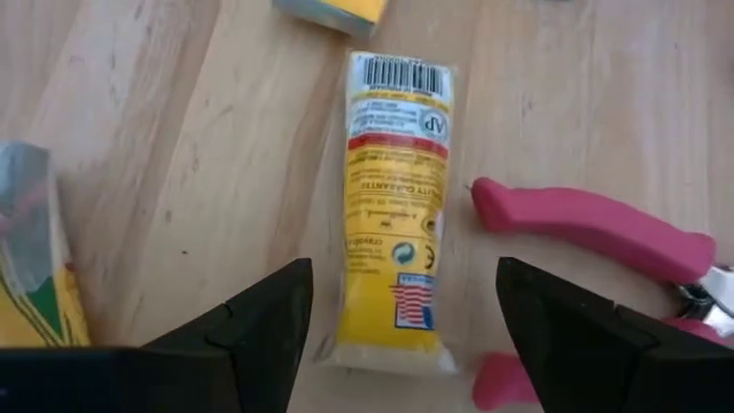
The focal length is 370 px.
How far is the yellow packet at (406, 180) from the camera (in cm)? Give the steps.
Physical span ≈ 8.6 cm
Opposite edges: (386, 371), (419, 59)
Apparent span = √((419 − 386)² + (371 − 59)²) = 314 px
Depth = focal length × physical span ÷ apparent span = 370 × 8.6 ÷ 314 = 10.1 cm
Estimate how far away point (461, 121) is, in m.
0.126
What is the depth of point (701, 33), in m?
0.141
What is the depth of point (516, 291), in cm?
9.5
